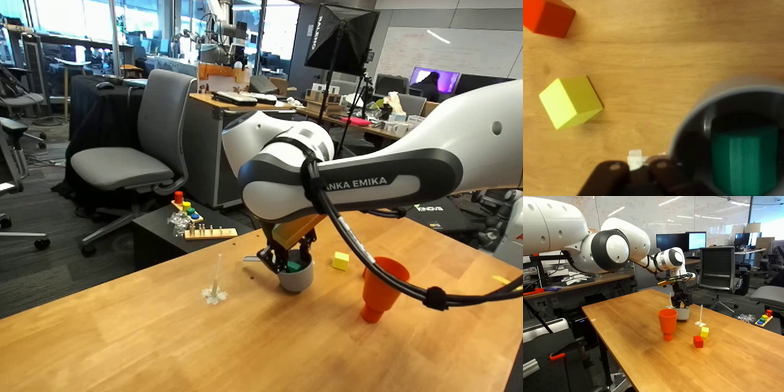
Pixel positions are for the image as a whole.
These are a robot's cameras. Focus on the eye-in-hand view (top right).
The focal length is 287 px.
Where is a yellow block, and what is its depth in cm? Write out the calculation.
Pixel: (571, 102)
Edges: (547, 112), (593, 88)
Span in pixels = sqrt((593 - 547)^2 + (112 - 88)^2) = 52 px
Actual span ≈ 4.2 cm
Distance = focal length * actual span / span in pixels = 287 * 4.2 / 52 = 23.2 cm
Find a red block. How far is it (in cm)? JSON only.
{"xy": [544, 11], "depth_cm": 22.6}
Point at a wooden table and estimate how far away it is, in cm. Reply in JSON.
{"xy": [652, 57], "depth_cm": 22.6}
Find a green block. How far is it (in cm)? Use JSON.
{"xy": [745, 162], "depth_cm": 15.3}
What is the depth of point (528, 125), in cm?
28.8
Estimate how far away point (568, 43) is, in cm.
25.8
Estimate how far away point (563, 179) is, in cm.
27.6
